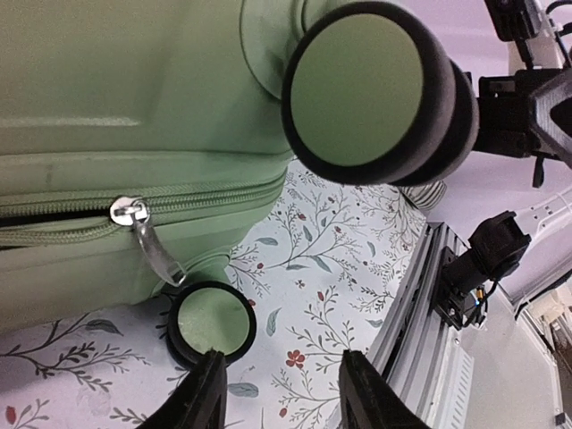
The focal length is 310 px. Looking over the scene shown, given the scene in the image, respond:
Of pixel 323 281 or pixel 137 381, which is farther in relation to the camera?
pixel 323 281

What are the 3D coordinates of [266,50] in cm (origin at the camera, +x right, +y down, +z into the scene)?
(-0.6, -5.6, 9.6)

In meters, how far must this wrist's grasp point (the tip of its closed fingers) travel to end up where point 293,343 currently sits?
0.166

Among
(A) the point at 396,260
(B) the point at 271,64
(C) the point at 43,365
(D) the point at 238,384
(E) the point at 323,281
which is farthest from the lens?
(A) the point at 396,260

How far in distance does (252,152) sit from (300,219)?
0.796ft

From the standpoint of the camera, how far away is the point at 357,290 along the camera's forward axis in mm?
336

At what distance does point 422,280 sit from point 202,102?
435 millimetres

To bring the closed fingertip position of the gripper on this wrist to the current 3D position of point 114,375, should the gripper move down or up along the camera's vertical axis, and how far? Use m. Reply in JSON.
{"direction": "down", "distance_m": 0.055}

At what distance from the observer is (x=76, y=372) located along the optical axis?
0.144m

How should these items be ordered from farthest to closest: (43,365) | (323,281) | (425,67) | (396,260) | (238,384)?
(396,260), (323,281), (238,384), (43,365), (425,67)

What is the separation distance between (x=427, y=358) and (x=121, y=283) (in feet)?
1.131

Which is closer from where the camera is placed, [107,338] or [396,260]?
[107,338]

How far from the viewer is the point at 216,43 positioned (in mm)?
84

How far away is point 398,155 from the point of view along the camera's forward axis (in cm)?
7.1

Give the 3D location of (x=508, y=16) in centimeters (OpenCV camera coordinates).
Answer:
(16.3, -14.1, 14.8)

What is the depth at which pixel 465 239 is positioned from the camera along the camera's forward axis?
2.089 ft

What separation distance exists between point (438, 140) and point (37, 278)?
15.7 cm

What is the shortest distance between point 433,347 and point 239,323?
0.291 metres

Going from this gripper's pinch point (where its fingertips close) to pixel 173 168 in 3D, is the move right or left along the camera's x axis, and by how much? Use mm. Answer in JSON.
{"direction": "left", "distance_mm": 43}

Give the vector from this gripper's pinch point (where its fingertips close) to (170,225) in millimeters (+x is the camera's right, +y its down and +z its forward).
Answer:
(-48, -45, 30)

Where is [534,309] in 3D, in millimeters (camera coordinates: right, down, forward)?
(682, 269, 600)

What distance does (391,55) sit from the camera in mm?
67

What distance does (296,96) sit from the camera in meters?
0.092

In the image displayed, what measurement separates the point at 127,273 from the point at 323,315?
19.8 cm

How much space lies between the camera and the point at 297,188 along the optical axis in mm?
411

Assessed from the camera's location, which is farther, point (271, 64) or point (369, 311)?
point (369, 311)

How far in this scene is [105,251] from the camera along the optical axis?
4.36 inches
